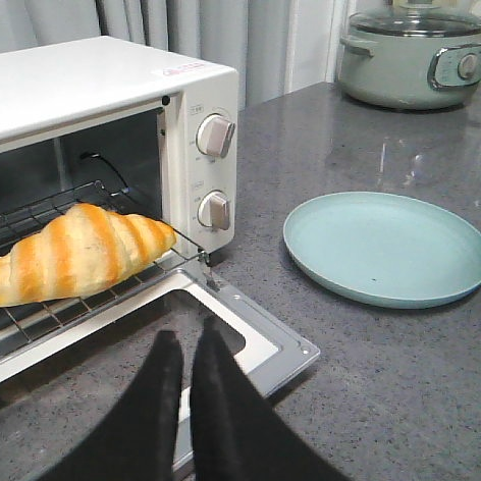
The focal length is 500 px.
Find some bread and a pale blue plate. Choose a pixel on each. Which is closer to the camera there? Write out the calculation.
Bread: pixel (91, 249), depth ≈ 35.4 cm
Pale blue plate: pixel (387, 250), depth ≈ 53.0 cm
Depths: 35.4 < 53.0
Answer: bread
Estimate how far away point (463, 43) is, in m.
0.829
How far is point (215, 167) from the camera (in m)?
0.450
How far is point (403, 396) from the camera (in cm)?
37.8
